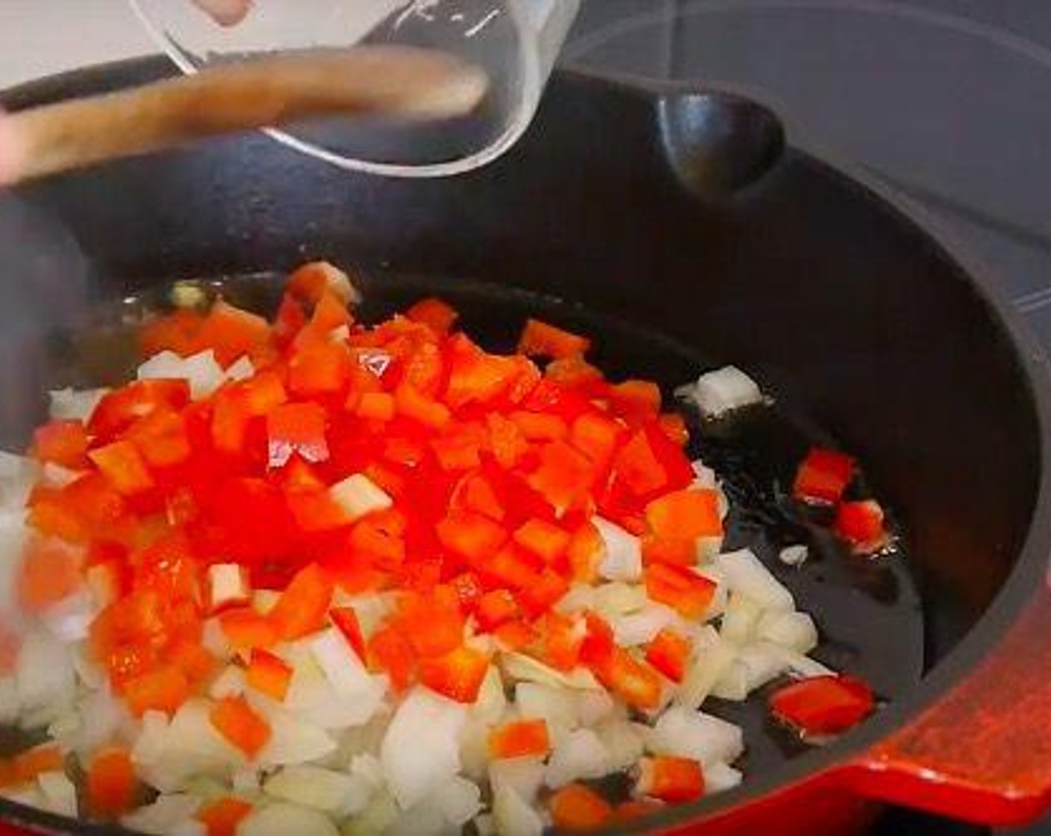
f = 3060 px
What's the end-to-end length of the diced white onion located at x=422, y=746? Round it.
1 inch
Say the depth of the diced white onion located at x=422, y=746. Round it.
24 inches
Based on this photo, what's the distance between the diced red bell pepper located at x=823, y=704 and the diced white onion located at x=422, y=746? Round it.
3 inches
